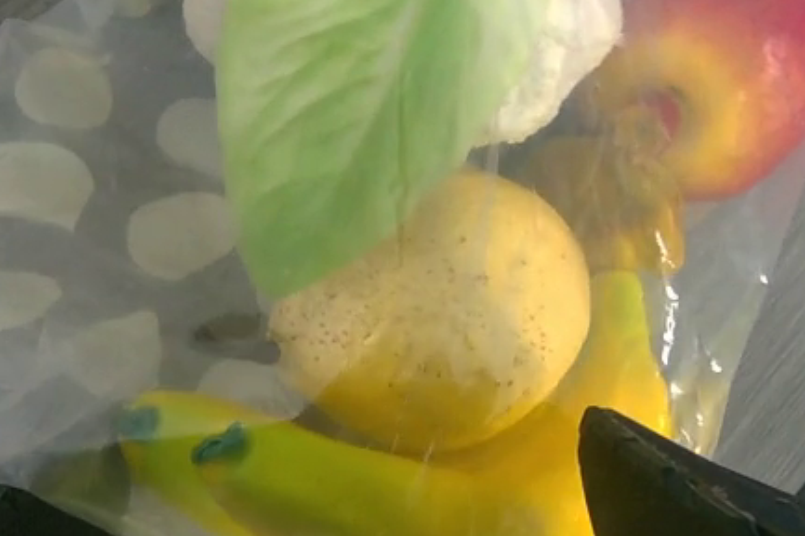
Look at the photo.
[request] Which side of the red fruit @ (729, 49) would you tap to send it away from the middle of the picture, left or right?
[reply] Left
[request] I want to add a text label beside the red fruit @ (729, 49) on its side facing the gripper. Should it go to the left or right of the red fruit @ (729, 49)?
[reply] Left
